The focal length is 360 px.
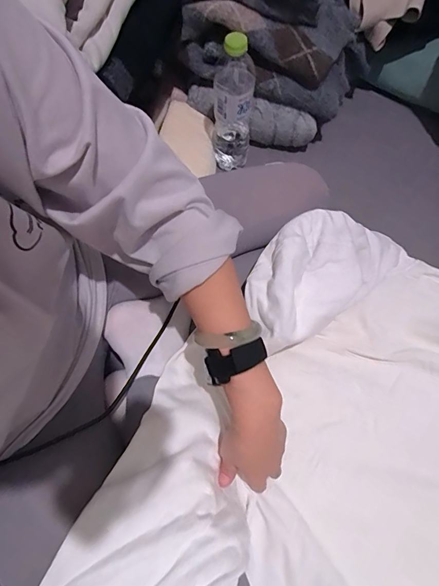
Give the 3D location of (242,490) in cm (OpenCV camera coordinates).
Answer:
(2.8, 24.5, 44.9)

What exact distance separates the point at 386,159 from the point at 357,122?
105mm

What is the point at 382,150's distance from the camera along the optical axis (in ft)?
2.482

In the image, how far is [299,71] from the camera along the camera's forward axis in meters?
0.587

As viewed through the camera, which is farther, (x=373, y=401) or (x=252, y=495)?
(x=373, y=401)

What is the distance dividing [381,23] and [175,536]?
808 mm

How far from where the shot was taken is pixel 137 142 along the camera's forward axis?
0.276 metres

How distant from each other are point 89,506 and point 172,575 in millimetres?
97

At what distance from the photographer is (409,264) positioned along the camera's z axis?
59.4 centimetres

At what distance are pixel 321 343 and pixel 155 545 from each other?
34.5cm

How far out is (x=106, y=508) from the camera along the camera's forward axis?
0.341 m

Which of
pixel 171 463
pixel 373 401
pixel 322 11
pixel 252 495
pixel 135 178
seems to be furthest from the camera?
pixel 322 11

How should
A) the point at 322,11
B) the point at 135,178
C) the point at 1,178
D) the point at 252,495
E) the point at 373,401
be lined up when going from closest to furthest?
the point at 1,178 → the point at 135,178 → the point at 252,495 → the point at 373,401 → the point at 322,11

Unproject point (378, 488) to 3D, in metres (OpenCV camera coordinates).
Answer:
(0.210, 0.258, 0.479)

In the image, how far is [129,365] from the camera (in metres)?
0.467

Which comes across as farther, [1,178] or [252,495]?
[252,495]

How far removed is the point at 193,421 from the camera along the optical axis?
0.410 meters

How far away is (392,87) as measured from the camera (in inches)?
30.15

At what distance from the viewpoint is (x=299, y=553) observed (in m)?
0.425

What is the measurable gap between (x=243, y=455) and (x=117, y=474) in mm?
130

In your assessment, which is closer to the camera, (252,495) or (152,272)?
(152,272)

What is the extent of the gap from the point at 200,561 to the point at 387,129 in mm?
820

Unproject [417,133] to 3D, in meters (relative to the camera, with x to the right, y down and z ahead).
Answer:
(0.412, -0.331, 0.752)
